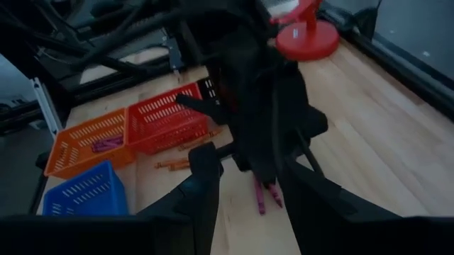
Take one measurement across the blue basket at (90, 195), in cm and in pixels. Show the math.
True span ≈ 11.3 cm
Edges: (51, 188), (123, 187)
Span in the image = √((123 - 51)² + (188 - 187)²) = 72 px
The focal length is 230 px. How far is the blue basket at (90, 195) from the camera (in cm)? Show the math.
Distance from the camera = focal length · true span / span in the image = 230 · 11.3 / 72 = 36.1 cm
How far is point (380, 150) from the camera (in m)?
0.352
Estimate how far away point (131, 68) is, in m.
0.585
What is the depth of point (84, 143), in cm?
49.2
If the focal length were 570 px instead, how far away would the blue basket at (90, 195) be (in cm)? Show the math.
Distance from the camera = focal length · true span / span in the image = 570 · 11.3 / 72 = 89.5 cm
